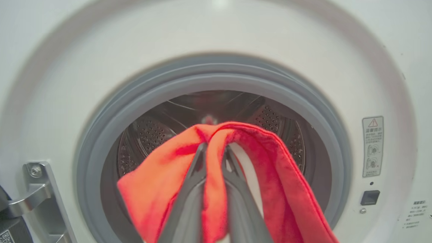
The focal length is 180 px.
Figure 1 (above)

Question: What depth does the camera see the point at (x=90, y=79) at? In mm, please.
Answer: 160

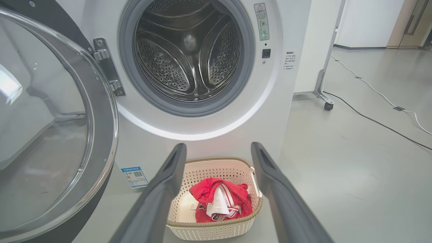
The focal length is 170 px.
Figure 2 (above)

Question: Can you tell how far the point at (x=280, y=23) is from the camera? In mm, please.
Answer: 391

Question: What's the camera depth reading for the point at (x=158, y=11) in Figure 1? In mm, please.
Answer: 154

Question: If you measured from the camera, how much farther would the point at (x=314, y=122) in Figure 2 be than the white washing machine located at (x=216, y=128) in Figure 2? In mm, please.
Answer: 554

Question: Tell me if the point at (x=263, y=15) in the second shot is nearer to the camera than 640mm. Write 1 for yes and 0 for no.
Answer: 1

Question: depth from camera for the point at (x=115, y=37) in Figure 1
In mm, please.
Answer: 154

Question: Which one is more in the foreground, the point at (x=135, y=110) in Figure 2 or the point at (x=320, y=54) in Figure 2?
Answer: point at (x=135, y=110) in Figure 2

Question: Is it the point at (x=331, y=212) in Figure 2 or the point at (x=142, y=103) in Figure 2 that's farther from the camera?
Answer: point at (x=331, y=212) in Figure 2

